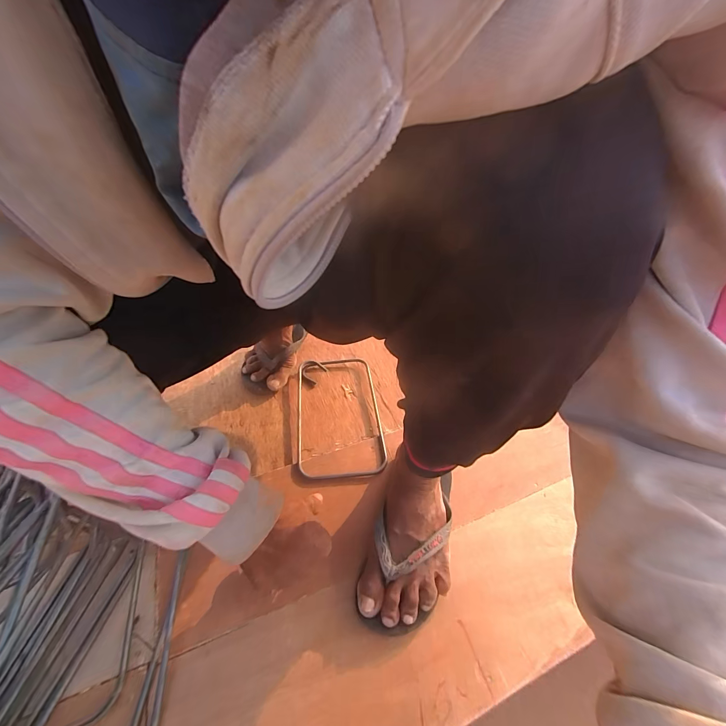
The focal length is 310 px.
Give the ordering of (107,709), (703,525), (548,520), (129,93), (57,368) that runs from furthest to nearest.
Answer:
(548,520) → (107,709) → (57,368) → (703,525) → (129,93)

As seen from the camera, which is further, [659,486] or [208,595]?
[208,595]

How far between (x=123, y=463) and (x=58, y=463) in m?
0.033

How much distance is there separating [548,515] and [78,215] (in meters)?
0.602

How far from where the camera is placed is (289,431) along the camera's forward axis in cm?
54.5

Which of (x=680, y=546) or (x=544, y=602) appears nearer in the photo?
(x=680, y=546)

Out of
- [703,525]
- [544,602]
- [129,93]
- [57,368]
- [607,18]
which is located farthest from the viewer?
[544,602]

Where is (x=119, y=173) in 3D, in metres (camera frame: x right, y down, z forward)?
(-0.105, -0.081, 0.135)

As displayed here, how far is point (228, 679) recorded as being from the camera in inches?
12.91

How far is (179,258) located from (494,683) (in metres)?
0.504

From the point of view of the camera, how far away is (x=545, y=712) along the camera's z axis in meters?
0.487

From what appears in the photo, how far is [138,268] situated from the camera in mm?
173

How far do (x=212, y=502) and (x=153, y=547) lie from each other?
10.32 inches

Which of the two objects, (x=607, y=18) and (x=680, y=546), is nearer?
(x=607, y=18)

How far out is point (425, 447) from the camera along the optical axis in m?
0.304

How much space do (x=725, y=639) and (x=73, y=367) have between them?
35.8 centimetres

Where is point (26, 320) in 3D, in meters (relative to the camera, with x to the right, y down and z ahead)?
(-0.196, -0.025, 0.183)

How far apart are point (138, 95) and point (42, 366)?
167 millimetres

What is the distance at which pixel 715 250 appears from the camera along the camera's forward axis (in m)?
0.130

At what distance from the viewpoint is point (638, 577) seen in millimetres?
157

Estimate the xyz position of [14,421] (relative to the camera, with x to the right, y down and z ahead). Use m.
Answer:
(-0.200, 0.033, 0.180)

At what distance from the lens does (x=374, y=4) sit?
0.073 metres

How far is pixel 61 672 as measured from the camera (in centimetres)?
31.5
